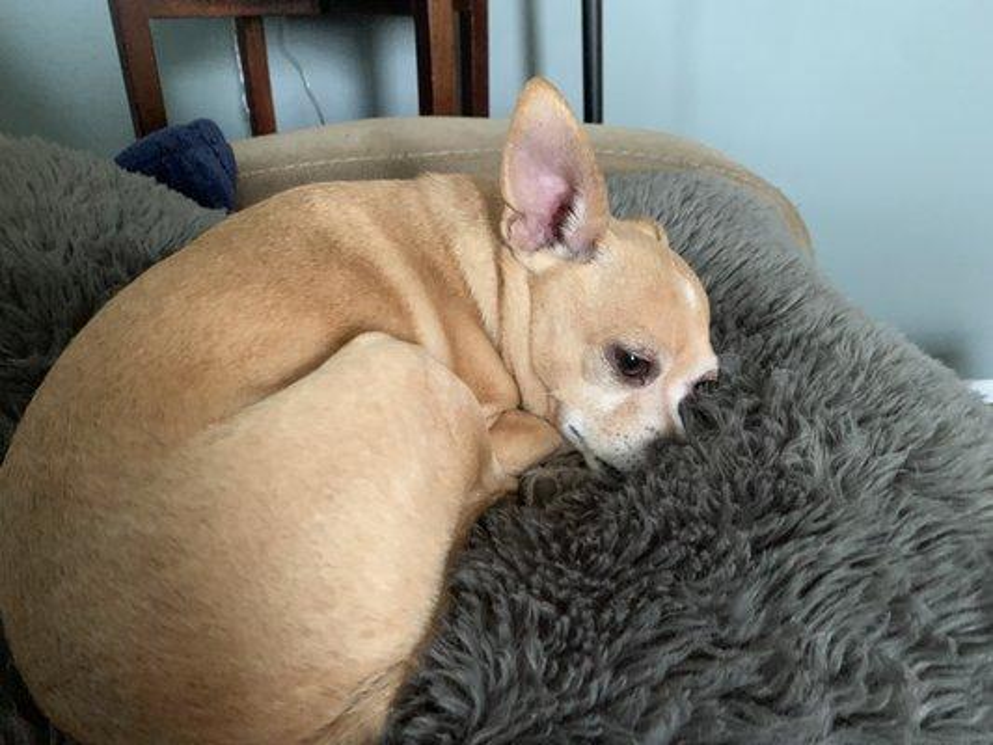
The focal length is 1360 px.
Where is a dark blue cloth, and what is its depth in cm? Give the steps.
Position in the image: (187, 162)
Edge pixels: (127, 148), (233, 177)
Apparent size = sqrt((233 - 127)^2 + (177 - 148)^2) = 110 px
Actual size ≈ 8.1 cm
Distance = focal length * actual size / apparent size = 1360 * 8.1 / 110 = 100.1 cm
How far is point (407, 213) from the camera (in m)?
0.833
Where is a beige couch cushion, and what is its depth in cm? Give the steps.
Position in the image: (457, 157)
Edge pixels: (233, 146), (792, 207)
Apparent size = sqrt((792 - 233)^2 + (207 - 146)^2) = 562 px
Actual size ≈ 44.0 cm
Distance = focal length * actual size / apparent size = 1360 * 44.0 / 562 = 106.5 cm
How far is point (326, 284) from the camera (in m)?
0.746
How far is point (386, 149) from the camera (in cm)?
106.0
